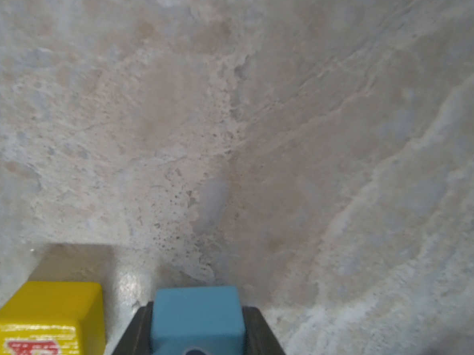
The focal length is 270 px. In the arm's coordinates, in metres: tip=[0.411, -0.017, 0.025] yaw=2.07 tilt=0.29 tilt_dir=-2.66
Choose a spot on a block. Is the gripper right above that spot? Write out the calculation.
Block: at (195, 331)
Spot straight below the gripper: (199, 319)
Error right in the picture ~ -0.002 m
Error up in the picture ~ 0.005 m (as if seen from straight overhead; perspective puts the point's pixel below the landing spot)
Picture right, in the arm's axes = (cos(yaw), sin(yaw)) = (cos(2.07), sin(2.07)) = (-0.479, 0.878)
Picture up, in the arm's axes = (-sin(yaw), cos(yaw)) = (-0.878, -0.479)
Move = error right * picture right + error up * picture up = -0.002 * (-0.479, 0.878) + 0.005 * (-0.878, -0.479) = (-0.003, -0.004) m
Goal = tip + move = (0.411, -0.017) + (-0.003, -0.004) = (0.408, -0.021) m
Length of the move = sqrt((-0.003)**2 + (-0.004)**2) = 0.005 m
Lined up (within 0.02 m)? 0.005 < 0.02, so yes
